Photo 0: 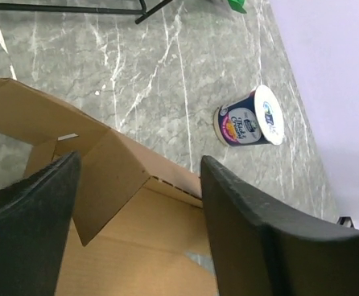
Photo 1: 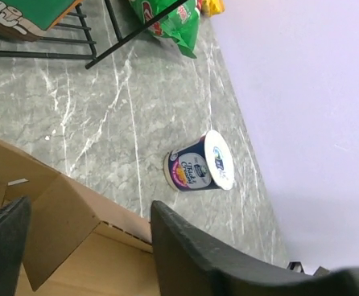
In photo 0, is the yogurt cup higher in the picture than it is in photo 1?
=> yes
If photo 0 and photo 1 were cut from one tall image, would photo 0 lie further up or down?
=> down
